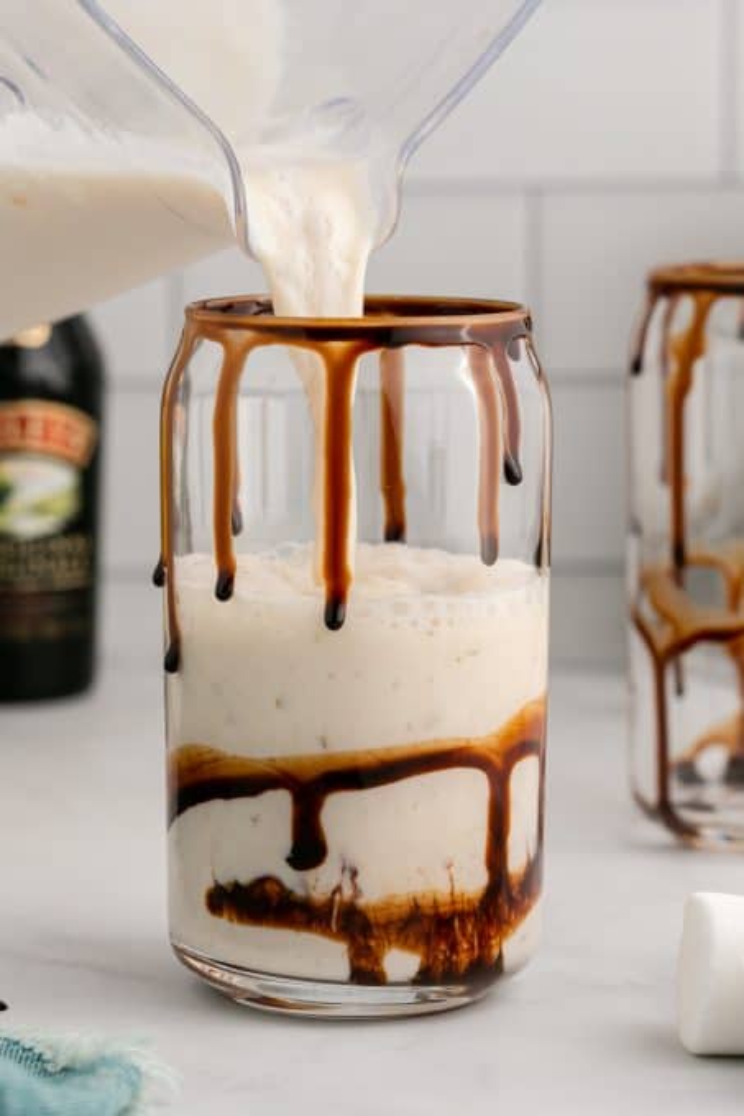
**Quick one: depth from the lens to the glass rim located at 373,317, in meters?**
0.608 m.

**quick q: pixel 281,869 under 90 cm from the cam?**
Yes.

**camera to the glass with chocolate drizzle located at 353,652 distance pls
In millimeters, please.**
589 mm.

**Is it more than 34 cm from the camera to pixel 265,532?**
Yes.

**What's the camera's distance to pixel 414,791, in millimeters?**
595 mm.

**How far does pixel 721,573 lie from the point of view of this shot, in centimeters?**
73.0 cm.

